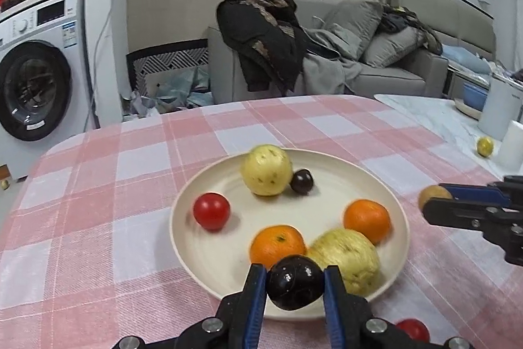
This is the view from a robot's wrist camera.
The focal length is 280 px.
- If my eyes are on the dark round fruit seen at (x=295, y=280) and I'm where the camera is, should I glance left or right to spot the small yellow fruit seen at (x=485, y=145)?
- Right
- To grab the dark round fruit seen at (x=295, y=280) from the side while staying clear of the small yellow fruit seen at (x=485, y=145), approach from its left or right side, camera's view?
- Left
